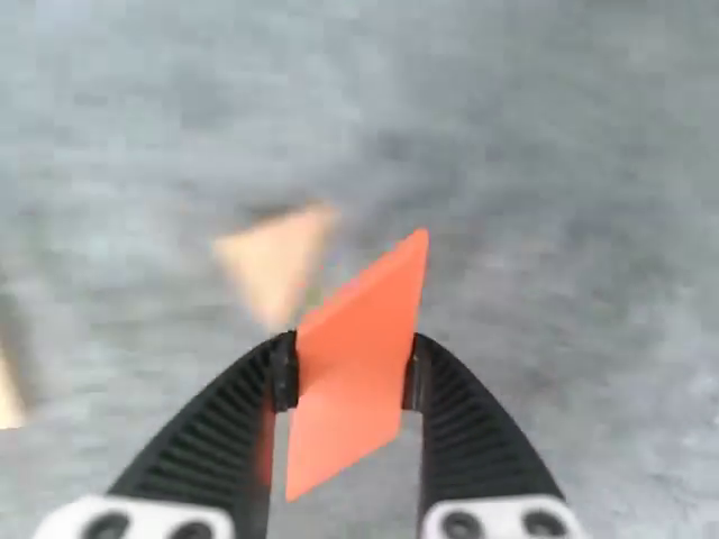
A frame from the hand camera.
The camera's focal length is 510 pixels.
<question>what depth is the tan triangle at 272,262 at
(A) 147.7cm (B) 69.6cm (C) 32.8cm (D) 15.4cm</question>
<answer>D</answer>
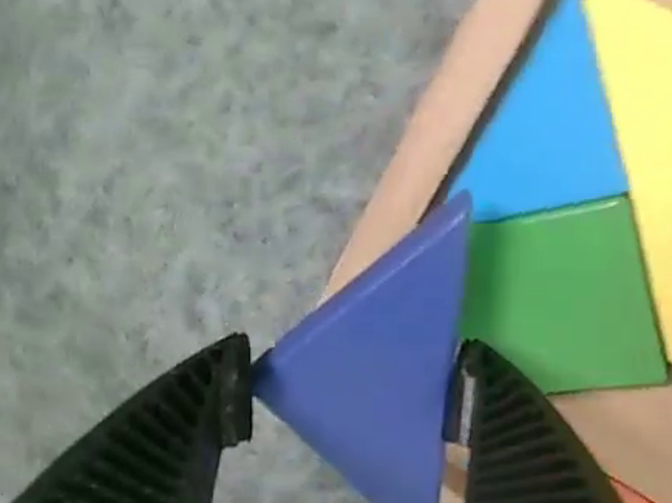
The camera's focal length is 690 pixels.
<question>what depth is the green square at 563,297 at
(A) 13.0cm (B) 6.0cm (C) 28.3cm (D) 2.8cm</question>
<answer>A</answer>
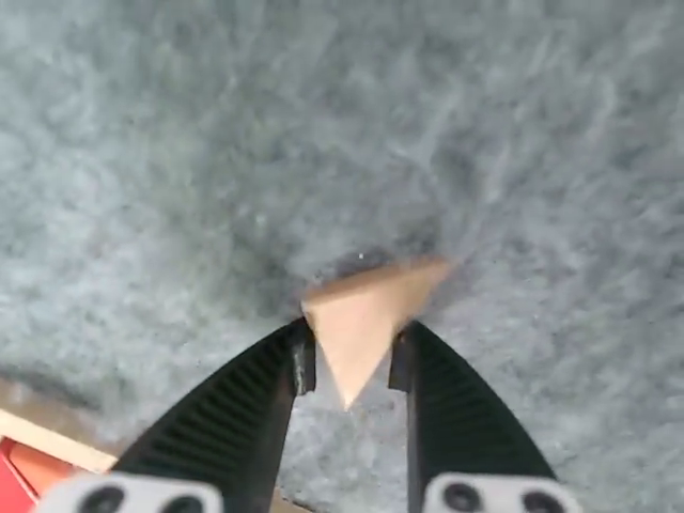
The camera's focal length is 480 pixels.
<question>what depth is the tan triangle at 369,304 at
(A) 11.1cm (B) 7.1cm</question>
<answer>A</answer>
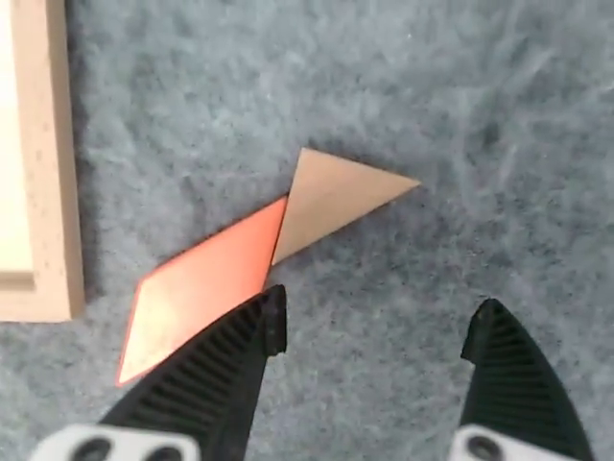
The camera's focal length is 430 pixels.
<question>what depth is the point at 435,272 at
(A) 4.0cm (B) 24.2cm (C) 13.4cm (D) 7.4cm</question>
<answer>C</answer>
